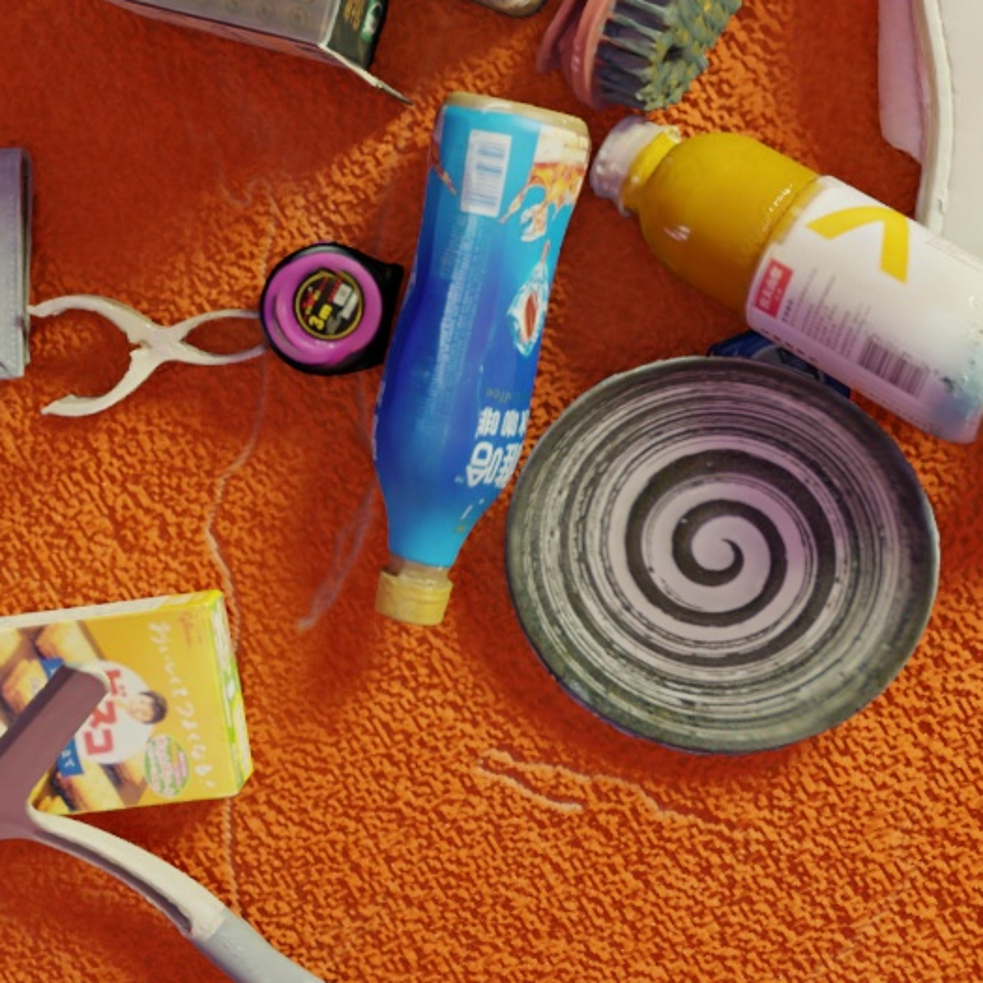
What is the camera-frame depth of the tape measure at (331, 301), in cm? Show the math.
Edge pixels: (258, 309), (396, 309)
Physical size across the line of sight ≈ 5.9 cm
Size in pixels = 396 − 258 = 138 px
Focal length ≈ 1720 px
Depth = focal length × physical size / size in pixels = 1720 × 5.9 / 138 = 73.5 cm
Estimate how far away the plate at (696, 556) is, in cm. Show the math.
Edge pixels: (506, 553), (940, 553)
Physical size across the line of sight ≈ 18.1 cm
Size in pixels = 940 − 506 = 434 px
Depth = focal length × physical size / size in pixels = 1720 × 18.1 / 434 = 71.7 cm
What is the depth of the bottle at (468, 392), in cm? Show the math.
Edge pixels: (522, 102), (401, 621)
Physical size across the line of sight ≈ 22.1 cm
Size in pixels = √((522 − 401)² + (621 − 102)²) = 533 px
Depth = focal length × physical size / size in pixels = 1720 × 22.1 / 533 = 71.3 cm
